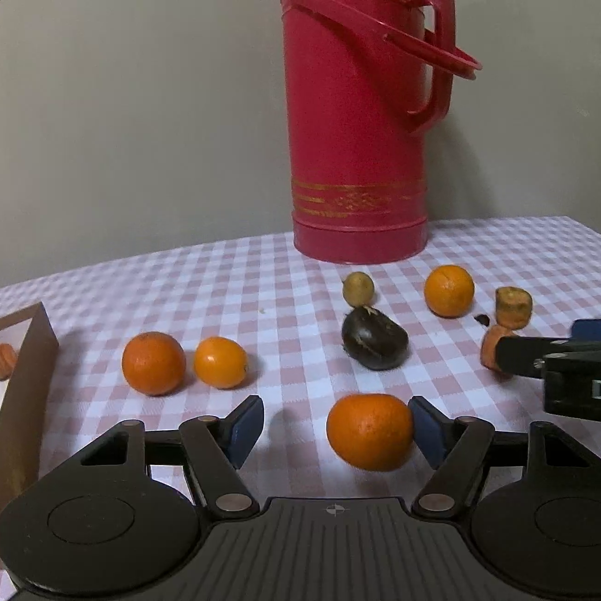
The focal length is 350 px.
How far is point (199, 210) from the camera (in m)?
0.43
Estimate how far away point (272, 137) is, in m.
0.40
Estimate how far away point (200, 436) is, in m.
0.09
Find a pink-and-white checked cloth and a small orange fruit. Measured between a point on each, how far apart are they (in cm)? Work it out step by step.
Pink-and-white checked cloth: pixel (252, 291), depth ≈ 30.2 cm
Small orange fruit: pixel (221, 359), depth ≈ 18.9 cm
Difference across the image ≈ 4.9 cm
Depth difference = 30.2 − 18.9 = 11.3 cm
Total distance = √(difference across the image² + depth difference²) = √(4.9² + 11.3²) = 12.3 cm
